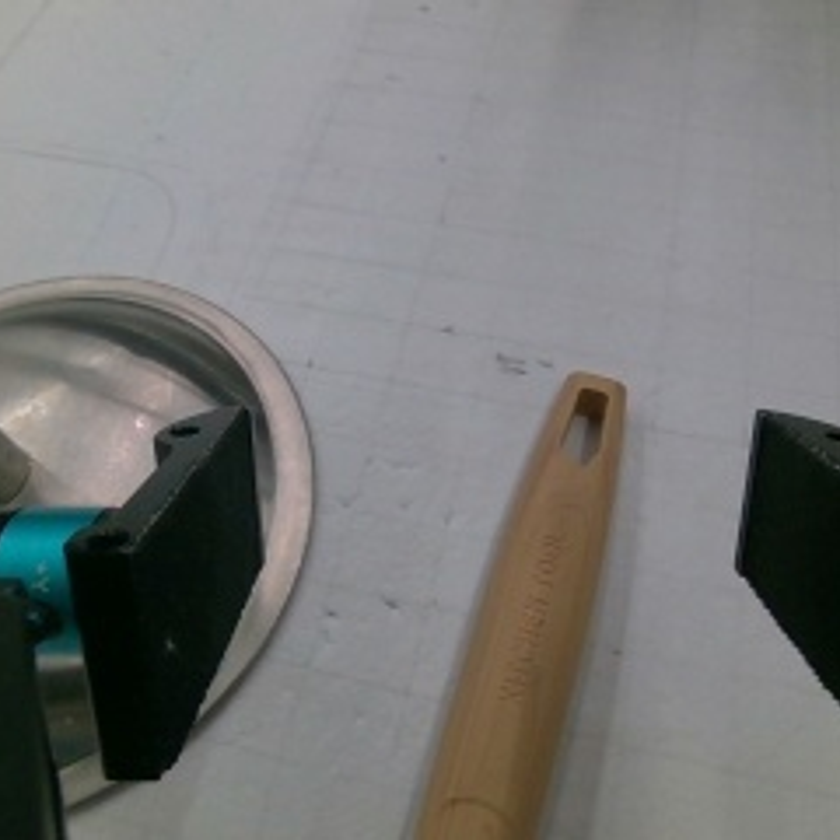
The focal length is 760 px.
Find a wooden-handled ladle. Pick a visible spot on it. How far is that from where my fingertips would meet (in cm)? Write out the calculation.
Where the fingertips would meet: pixel (492, 470), depth ≈ 11.4 cm
Wooden-handled ladle: pixel (530, 614), depth ≈ 16.0 cm
Ahead = object depth - fingertip depth = 16.0 - 11.4 = 4.6 cm
Right of the fingertips ≈ 1.2 cm
Down from the fingertips ≈ 3.3 cm
Straight-line distance = √(ahead² + right² + down²) = √(4.6² + 1.2² + 3.3²) = 5.8 cm
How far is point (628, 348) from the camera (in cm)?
21.4
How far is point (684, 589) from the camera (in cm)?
18.0
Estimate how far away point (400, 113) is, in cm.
26.5
